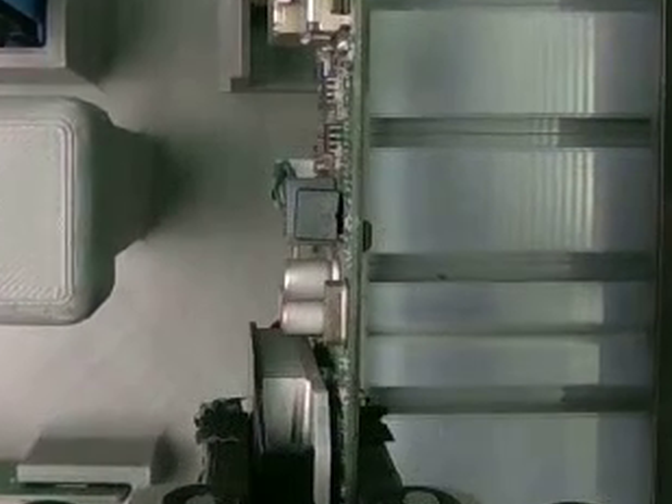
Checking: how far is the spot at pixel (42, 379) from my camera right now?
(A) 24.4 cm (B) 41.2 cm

A

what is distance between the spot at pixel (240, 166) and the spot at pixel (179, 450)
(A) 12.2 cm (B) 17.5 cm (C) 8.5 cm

C

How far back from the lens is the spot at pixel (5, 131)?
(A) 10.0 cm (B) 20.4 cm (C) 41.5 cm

A

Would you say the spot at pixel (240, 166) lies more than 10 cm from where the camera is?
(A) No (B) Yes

B

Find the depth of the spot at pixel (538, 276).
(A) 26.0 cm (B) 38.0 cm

A

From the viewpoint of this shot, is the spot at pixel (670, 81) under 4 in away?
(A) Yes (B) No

B

